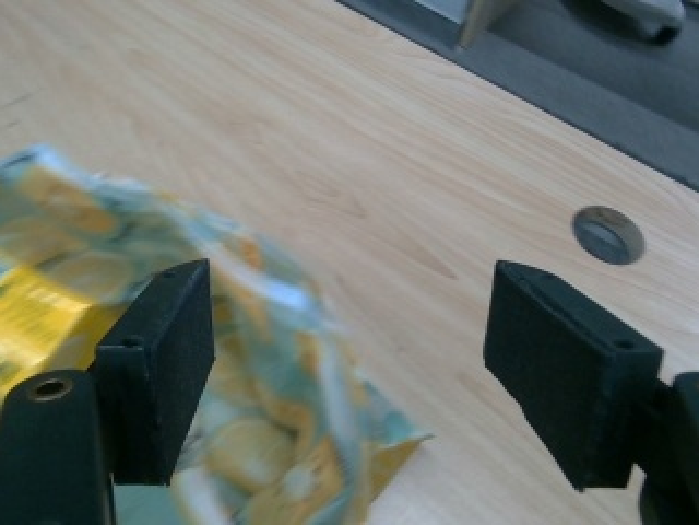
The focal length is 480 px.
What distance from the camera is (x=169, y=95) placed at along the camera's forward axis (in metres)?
0.36

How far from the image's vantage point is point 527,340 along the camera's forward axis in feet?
0.29

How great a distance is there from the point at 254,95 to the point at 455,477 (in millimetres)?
305

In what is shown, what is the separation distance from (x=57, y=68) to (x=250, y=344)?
0.30 m

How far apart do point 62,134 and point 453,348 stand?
310 mm

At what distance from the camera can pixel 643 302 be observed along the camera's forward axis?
314mm

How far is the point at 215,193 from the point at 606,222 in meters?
0.27

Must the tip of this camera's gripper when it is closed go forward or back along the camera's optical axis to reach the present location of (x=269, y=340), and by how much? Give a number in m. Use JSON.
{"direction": "forward", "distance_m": 0.130}

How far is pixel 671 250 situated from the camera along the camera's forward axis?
0.34 meters

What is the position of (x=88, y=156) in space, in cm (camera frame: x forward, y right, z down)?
(32.3, -18.6, -7.6)

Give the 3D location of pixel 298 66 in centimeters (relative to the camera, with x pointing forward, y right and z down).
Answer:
(39.9, -4.4, -16.6)

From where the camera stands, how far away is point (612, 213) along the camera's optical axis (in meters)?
0.35

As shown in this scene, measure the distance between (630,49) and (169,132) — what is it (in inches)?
64.74

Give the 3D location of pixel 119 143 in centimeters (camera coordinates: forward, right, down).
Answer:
(33.3, -16.8, -8.7)

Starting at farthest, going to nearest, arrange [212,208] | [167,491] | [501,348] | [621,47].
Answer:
1. [621,47]
2. [212,208]
3. [167,491]
4. [501,348]

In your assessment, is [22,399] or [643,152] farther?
[643,152]

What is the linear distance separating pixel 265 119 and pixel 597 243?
253 millimetres

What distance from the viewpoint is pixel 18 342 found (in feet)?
0.47

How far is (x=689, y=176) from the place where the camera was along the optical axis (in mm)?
1285

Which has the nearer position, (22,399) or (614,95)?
(22,399)

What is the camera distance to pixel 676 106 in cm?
140.7

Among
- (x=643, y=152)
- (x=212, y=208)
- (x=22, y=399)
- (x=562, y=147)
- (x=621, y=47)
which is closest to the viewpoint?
(x=22, y=399)

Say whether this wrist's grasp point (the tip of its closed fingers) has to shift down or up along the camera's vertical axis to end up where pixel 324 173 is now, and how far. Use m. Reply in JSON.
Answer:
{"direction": "up", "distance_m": 0.070}

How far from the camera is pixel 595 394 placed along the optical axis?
72 millimetres

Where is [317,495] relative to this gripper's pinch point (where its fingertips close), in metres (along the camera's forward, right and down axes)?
(0.100, -0.014, 0.099)

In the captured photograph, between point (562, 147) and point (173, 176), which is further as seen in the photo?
point (562, 147)

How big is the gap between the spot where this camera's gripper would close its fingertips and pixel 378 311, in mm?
177
